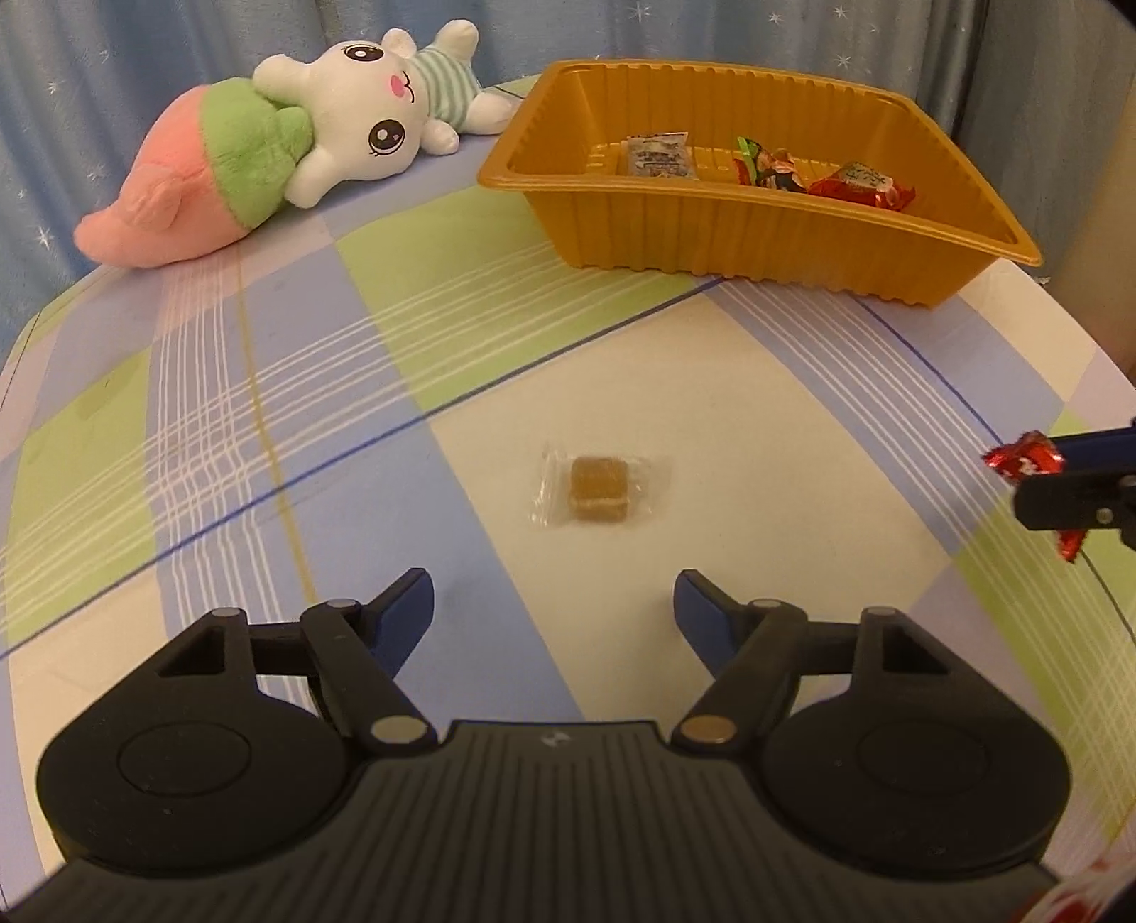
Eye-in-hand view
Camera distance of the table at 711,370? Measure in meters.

0.222 m

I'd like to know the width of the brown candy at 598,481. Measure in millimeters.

22 mm

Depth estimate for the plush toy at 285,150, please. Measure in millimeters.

293 mm

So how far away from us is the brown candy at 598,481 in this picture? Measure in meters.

0.186 m

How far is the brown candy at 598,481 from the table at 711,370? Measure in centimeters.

7.9 cm

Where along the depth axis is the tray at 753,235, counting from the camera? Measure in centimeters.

21.4 cm

